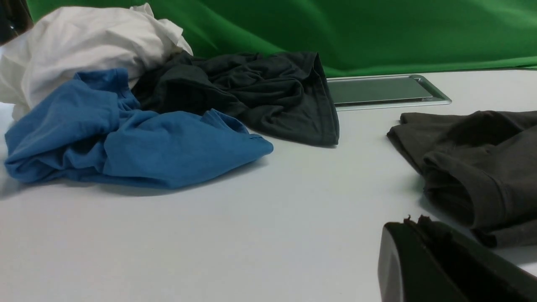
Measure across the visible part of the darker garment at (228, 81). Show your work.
Real span ~ 24.8 cm
Opposite edges: (161, 67), (333, 103)
Span in the image = sqrt((333 - 161)**2 + (103 - 67)**2) = 176 px
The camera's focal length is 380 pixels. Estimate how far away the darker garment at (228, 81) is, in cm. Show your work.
Distance = focal length * real span / span in the image = 380 * 24.8 / 176 = 53.5 cm
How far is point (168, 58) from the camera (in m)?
0.567
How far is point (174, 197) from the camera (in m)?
0.384
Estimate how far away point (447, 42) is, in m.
0.653
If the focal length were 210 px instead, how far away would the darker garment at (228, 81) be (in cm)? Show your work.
Distance = focal length * real span / span in the image = 210 * 24.8 / 176 = 29.6 cm
